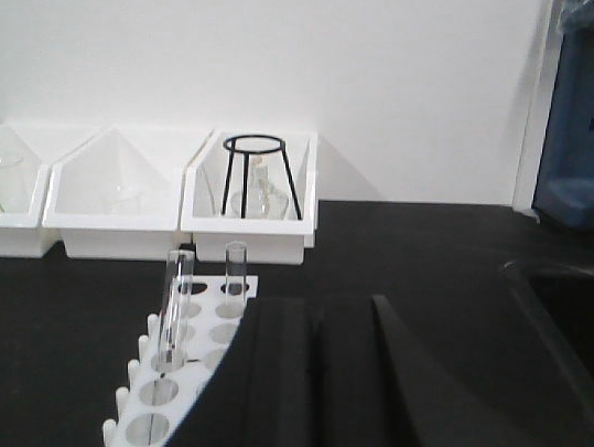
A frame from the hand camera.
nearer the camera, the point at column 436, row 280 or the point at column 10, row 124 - The point at column 436, row 280
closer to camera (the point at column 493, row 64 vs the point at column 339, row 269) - The point at column 339, row 269
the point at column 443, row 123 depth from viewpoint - 0.80 m
